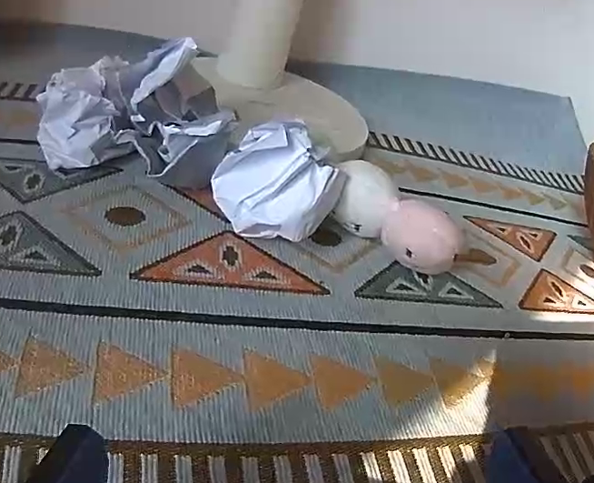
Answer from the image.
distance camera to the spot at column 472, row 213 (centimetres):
35.9
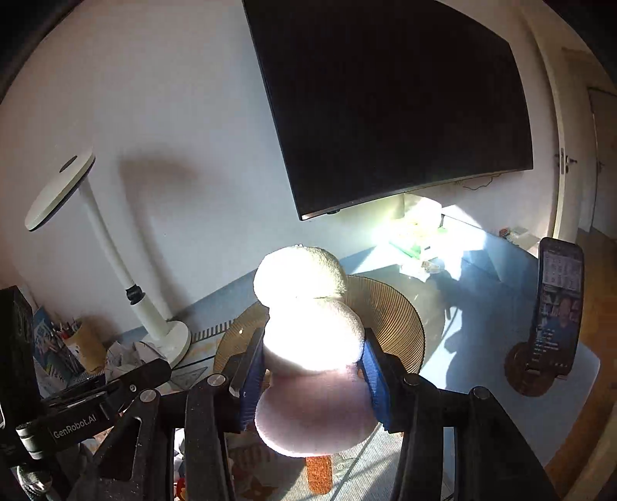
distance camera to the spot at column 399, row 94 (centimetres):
33.4
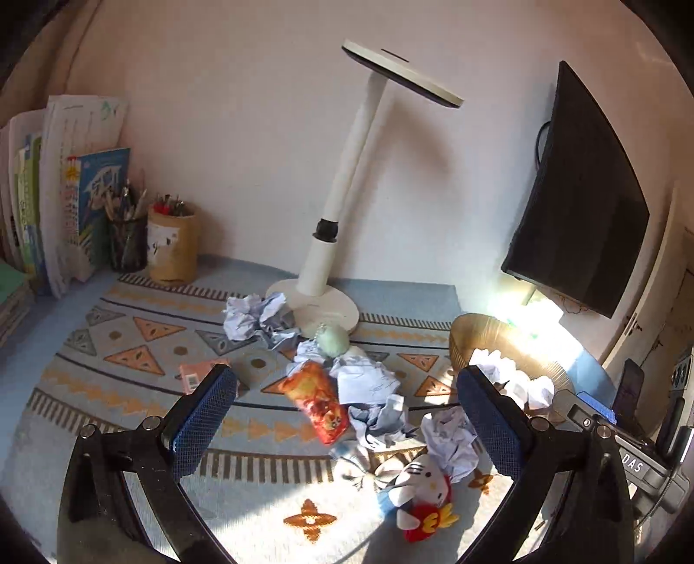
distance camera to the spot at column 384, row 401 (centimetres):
24.2
